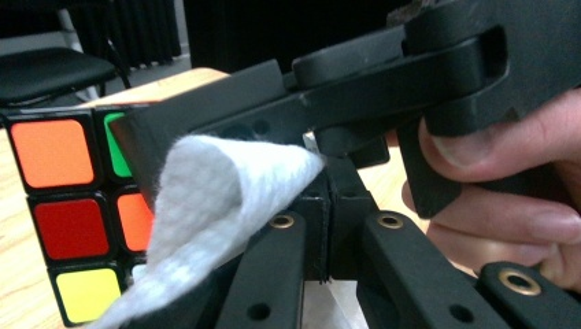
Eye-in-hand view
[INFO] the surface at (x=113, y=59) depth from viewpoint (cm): 106.3
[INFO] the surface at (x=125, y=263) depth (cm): 6.4
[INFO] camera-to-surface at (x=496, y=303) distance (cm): 6.1
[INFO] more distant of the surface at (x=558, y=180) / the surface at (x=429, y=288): surface at (x=558, y=180)
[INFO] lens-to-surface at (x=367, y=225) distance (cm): 8.4
